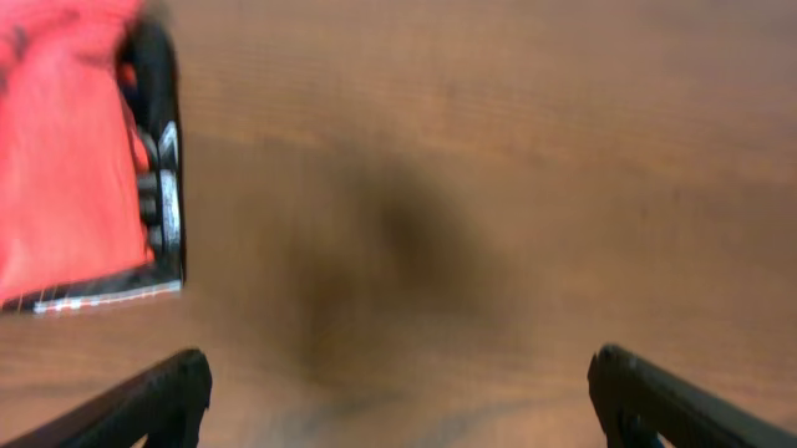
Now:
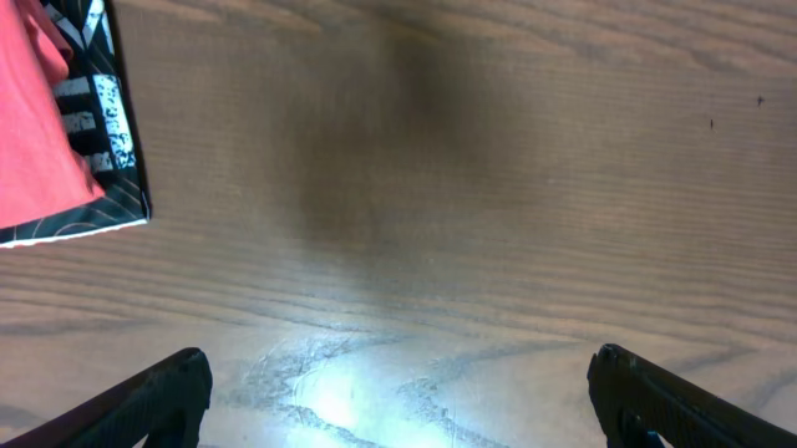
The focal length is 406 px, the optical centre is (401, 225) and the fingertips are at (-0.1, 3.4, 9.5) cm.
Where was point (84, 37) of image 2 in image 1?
[159, 150]
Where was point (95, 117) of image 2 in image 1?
[156, 204]
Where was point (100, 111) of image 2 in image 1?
[161, 199]
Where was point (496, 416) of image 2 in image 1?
out of view
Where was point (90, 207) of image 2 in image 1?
[138, 270]
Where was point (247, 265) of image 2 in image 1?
[261, 328]
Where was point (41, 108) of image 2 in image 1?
[126, 184]
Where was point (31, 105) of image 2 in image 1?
[119, 179]
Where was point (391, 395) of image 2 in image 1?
out of view
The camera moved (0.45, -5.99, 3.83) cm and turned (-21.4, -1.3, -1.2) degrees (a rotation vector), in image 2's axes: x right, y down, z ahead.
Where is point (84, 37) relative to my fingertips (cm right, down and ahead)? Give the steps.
Match in image 1: (159, 150)
Lens distortion: small
Corrected for the turn = (159, 150) rotated by (21.4, 1.3, 1.2) degrees = (138, -31)
Shift in y = -31 - 37 = -68 px
Pixels from centre = -31 - 225 = -256 px
Depth = (focal length * move down - pixels from centre * move ahead) / shift = (406 * (-5.99) - (-256) * 3.83) / (-68) = (-2431.94 - (-980.48)) / (-68) = -1451.46 / (-68) = 21.3 cm
Right of the camera ~ -16.9 cm
Down from the camera ~ -10.0 cm
From the fingertips = (right, down, depth) - fingertips = (-16.9, -10.0, 21.3) - (-0.1, 3.4, 9.5) = (-16.8, -13.4, 11.8) cm
Would the fingertips close on that exact spot? no
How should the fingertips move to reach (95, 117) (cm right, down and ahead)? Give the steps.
Match in image 1: (156, 204)
Lens distortion: small
Corrected for the turn = (156, 204) rotated by (21.4, 1.3, 1.2) degrees = (147, 37)
Shift in y = 37 - 117 = -80 px
Pixels from centre = 37 - 225 = -188 px
Depth = (focal length * move down - pixels from centre * move ahead) / shift = (406 * (-5.99) - (-188) * 3.83) / (-80) = (-2431.94 - (-720.04)) / (-80) = -1711.9 / (-80) = 21.4 cm
Right of the camera ~ -16.4 cm
Down from the camera ~ -5.8 cm
From the fingertips = (right, down, depth) - fingertips = (-16.4, -5.8, 21.4) - (-0.1, 3.4, 9.5) = (-16.3, -9.2, 11.9) cm
Would the fingertips close on that exact spot? no
